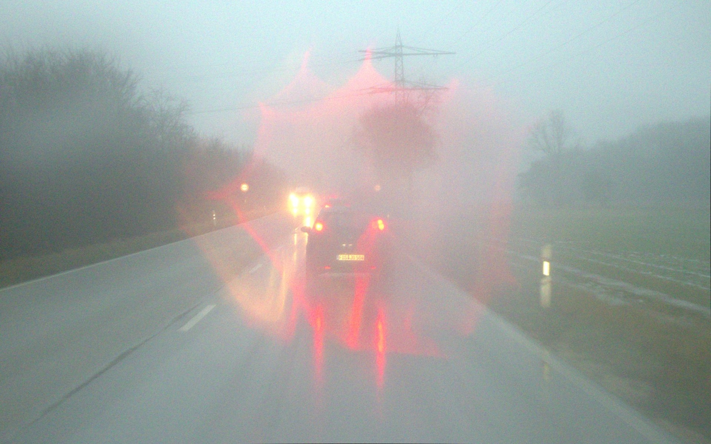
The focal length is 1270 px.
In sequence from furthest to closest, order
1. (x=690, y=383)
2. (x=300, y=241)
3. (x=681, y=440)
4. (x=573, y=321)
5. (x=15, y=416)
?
(x=300, y=241)
(x=573, y=321)
(x=690, y=383)
(x=15, y=416)
(x=681, y=440)

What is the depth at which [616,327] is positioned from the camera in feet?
48.1

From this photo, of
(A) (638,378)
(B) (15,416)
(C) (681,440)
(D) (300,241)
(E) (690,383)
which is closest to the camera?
(C) (681,440)

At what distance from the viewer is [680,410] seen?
9234 mm

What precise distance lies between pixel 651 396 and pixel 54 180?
35.9 meters

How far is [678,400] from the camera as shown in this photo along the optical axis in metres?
9.48

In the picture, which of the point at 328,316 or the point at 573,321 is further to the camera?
the point at 328,316

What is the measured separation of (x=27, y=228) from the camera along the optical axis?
35604mm

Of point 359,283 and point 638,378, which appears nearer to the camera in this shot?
point 638,378

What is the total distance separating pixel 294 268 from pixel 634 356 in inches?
429

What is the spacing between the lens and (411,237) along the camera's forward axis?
22.7 metres

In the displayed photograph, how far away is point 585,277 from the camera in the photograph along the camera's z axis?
1731 cm

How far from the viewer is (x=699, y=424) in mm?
8826

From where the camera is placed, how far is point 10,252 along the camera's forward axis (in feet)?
114

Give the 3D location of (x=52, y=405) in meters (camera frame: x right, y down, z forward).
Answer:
(-2.24, 1.39, 9.46)

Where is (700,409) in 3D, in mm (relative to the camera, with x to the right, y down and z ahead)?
(2507, 1378, 9167)

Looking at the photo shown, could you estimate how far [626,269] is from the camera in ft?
56.5

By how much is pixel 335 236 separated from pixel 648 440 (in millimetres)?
14520

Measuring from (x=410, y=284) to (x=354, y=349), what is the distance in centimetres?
153

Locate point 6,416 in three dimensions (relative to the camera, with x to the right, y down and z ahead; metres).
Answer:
(-2.48, 1.42, 9.08)

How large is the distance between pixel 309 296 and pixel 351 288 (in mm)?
762

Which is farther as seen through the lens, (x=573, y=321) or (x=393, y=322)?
(x=393, y=322)

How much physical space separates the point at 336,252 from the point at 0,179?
16.4m
